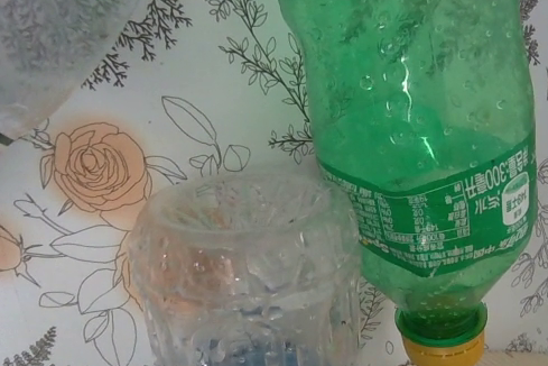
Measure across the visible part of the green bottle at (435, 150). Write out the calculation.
True size ≈ 5.6 cm
Edges: (319, 163), (534, 140)
Size in pixels = √((534 − 319)² + (163 − 140)²) = 216 px
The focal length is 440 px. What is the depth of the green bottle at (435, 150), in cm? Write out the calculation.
Depth = focal length × true size ÷ size in pixels = 440 × 5.6 ÷ 216 = 11.4 cm
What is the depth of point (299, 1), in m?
0.112
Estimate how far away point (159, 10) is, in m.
0.122
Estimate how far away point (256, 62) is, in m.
0.137
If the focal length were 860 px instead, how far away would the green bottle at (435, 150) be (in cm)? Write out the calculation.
Depth = focal length × true size ÷ size in pixels = 860 × 5.6 ÷ 216 = 22.3 cm
